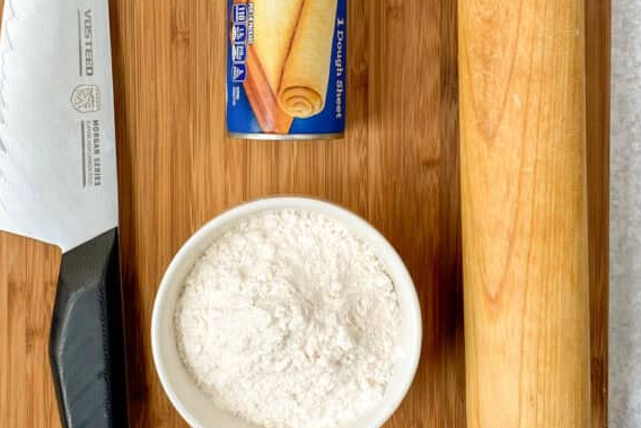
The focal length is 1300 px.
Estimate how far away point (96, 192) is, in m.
0.556
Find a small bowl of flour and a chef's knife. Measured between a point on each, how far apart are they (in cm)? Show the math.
Small bowl of flour: pixel (286, 330), depth ~ 51.1 cm
Chef's knife: pixel (68, 142), depth ~ 55.1 cm
Gap in the image plane ~ 11.7 cm
Depth gap = 55.1 - 51.1 = 4.0 cm
Distance = sqrt(gap in the image plane**2 + depth gap**2) = sqrt(11.7**2 + 4.0**2) = 12.4 cm
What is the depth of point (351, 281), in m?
0.530
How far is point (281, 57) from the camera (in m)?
0.518
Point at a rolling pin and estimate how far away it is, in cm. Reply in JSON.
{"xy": [523, 103], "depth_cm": 51.5}
